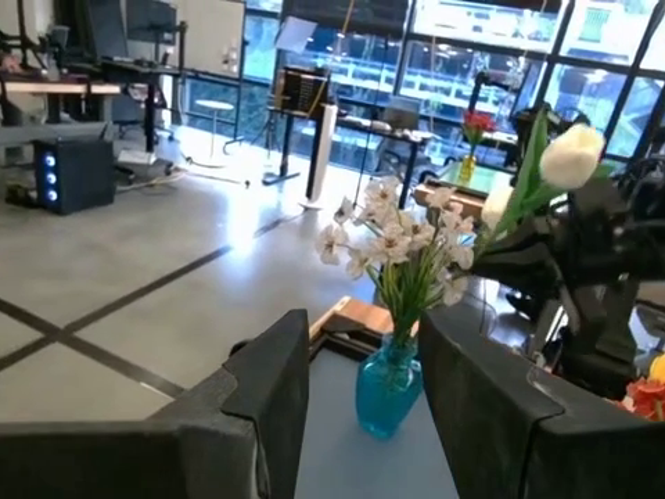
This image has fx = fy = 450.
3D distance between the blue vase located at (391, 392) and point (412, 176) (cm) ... 403.0
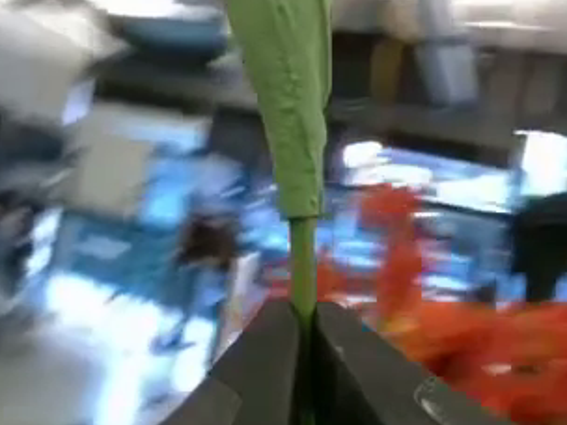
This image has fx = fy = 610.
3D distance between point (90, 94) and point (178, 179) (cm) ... 92.8
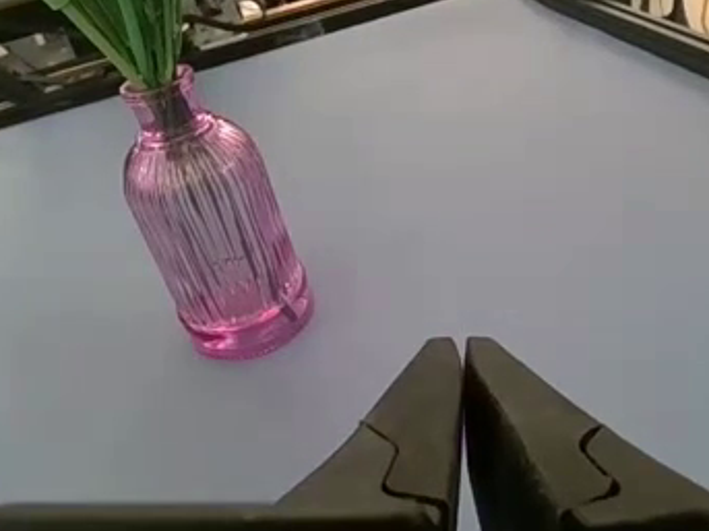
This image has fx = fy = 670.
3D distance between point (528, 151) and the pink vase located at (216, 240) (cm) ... 21.8
